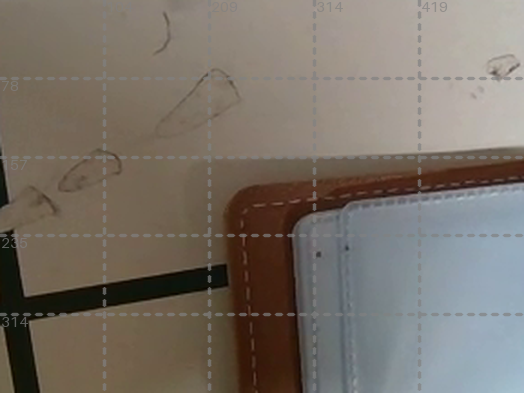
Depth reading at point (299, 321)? 123 millimeters
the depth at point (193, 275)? 124 millimeters
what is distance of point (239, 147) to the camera 123 millimeters
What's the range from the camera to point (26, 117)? 116 millimeters
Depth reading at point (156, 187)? 121 millimeters
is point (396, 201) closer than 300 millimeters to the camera yes
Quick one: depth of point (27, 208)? 117 millimeters
